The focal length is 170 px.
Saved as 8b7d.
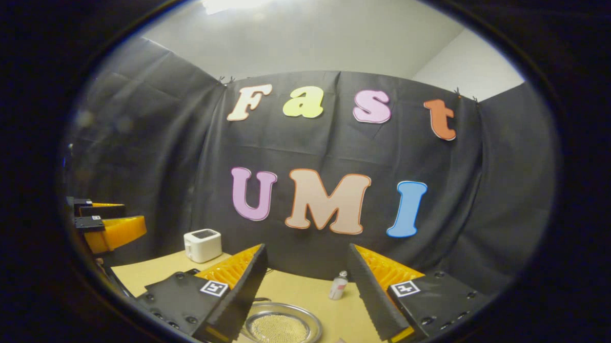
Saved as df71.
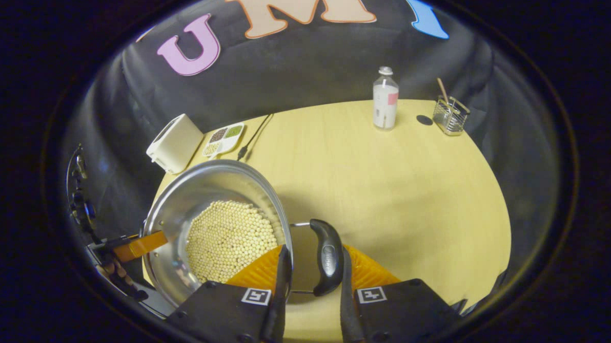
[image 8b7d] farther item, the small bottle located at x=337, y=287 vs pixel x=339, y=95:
pixel x=339, y=95
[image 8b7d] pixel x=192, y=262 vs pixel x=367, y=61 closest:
pixel x=192, y=262
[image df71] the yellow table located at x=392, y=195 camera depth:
0.29 m
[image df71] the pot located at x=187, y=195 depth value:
0.21 m
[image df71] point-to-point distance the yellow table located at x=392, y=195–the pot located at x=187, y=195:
0.37 m
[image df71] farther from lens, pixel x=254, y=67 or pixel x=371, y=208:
pixel x=254, y=67
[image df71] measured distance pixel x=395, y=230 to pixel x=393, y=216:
0.03 m
